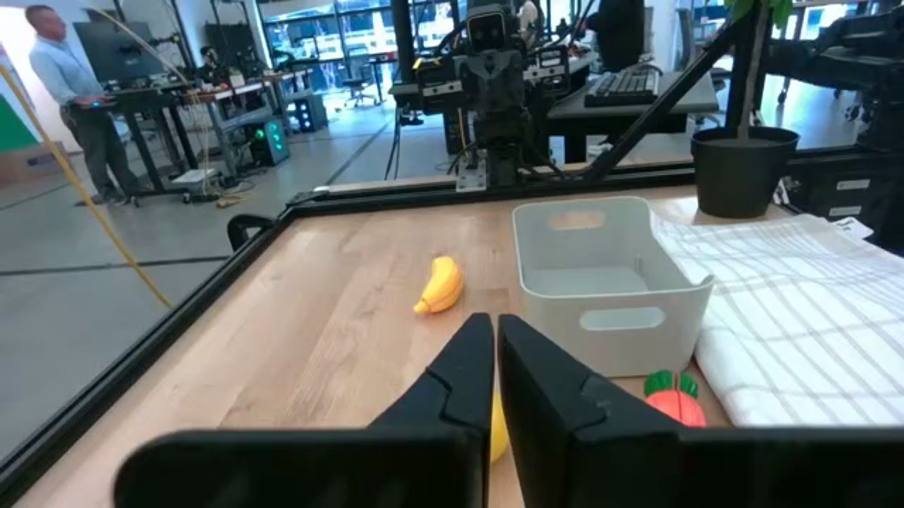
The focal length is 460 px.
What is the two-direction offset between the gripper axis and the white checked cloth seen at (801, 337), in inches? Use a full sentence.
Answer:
For the TCP to aim directly at the white checked cloth seen at (801, 337), the required in-plane correction is 10.0 in right and 4.7 in down.
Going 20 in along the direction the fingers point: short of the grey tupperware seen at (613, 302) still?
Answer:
No.
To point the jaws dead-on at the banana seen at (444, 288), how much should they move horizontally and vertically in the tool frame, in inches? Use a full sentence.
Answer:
The in-plane displacement from the gripper axis to the banana seen at (444, 288) amounts to 0.9 in left and 5.1 in down.
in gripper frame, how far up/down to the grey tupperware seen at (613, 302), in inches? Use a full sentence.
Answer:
The gripper's vertical error to the grey tupperware seen at (613, 302), expressed in its own frame, is 3.1 in down.
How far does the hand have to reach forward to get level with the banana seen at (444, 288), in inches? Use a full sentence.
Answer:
Along the gripper's pointing direction, the banana seen at (444, 288) lies ahead of the fingertips by 12.9 in.
